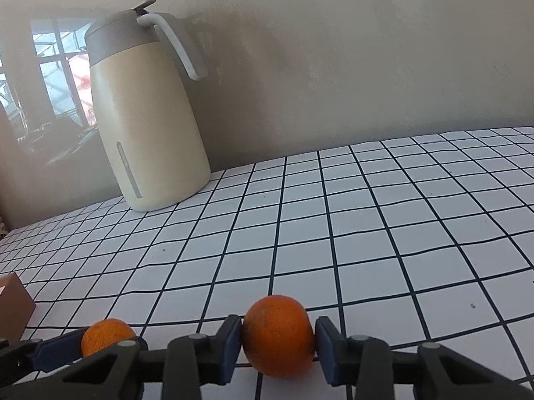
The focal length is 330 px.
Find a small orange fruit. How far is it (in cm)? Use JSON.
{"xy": [278, 333], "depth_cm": 12.7}
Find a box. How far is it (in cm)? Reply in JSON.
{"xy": [10, 306], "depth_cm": 23.5}
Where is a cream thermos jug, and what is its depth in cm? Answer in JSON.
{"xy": [151, 139], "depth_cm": 36.5}
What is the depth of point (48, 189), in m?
0.558
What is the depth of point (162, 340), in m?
0.208
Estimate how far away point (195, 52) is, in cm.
33.2
